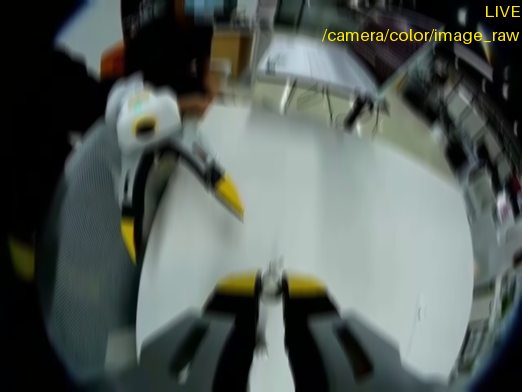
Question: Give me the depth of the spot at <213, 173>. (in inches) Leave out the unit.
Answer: 7

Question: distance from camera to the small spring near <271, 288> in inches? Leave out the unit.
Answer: 4

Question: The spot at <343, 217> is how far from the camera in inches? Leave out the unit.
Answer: 12

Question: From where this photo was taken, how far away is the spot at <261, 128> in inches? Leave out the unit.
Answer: 14

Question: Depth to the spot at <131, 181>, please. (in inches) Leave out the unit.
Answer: 6

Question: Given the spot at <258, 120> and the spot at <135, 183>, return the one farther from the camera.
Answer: spot at <258, 120>

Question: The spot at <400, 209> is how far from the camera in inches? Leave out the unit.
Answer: 13

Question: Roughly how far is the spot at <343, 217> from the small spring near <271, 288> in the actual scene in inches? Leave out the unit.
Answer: 9

